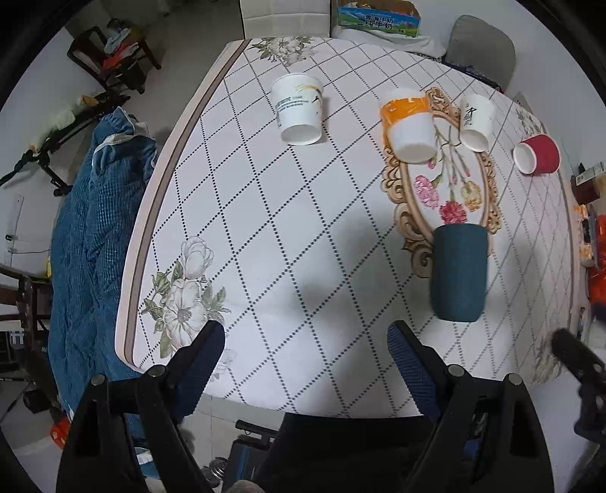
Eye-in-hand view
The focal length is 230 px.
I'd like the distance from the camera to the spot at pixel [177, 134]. 30.9 centimetres
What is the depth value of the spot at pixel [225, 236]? 28.0 centimetres
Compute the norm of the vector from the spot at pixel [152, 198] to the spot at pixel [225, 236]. 14.8 centimetres
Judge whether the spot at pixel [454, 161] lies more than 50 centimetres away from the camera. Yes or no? no
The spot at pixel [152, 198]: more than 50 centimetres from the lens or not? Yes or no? no
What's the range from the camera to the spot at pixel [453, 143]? 29.4 centimetres
